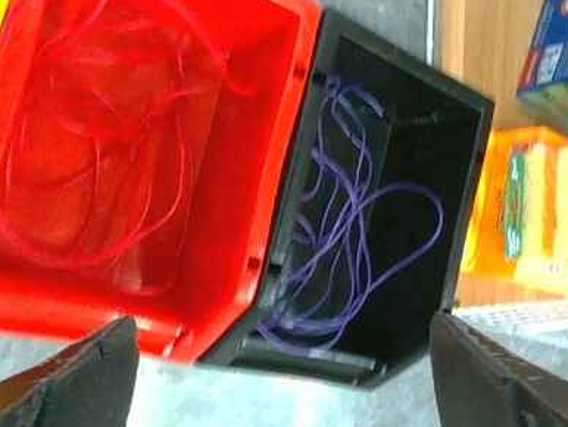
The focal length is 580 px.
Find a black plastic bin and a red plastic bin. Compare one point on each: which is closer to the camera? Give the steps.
Black plastic bin: pixel (426, 142), depth ≈ 34.8 cm
Red plastic bin: pixel (142, 90), depth ≈ 29.8 cm
Comparison: 29.8 < 34.8
Closer: red plastic bin
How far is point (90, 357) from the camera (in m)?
0.115
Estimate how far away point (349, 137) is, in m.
0.362
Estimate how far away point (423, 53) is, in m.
0.395
